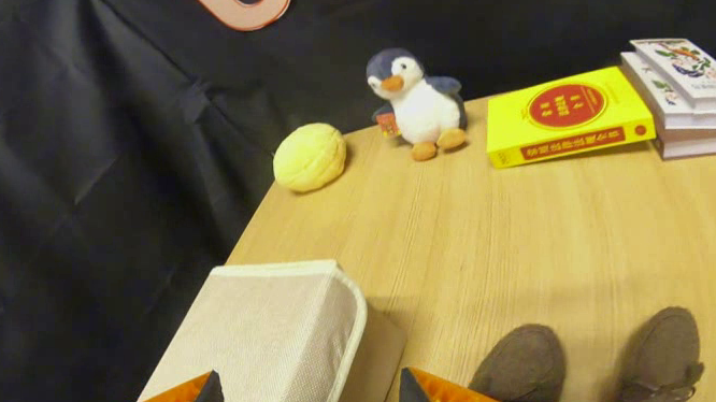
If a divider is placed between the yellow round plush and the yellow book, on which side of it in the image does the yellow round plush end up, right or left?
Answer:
Left.
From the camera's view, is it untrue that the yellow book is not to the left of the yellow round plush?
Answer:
No.
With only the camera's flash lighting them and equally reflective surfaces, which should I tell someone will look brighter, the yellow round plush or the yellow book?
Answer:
The yellow book.
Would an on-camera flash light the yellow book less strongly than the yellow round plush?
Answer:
No.
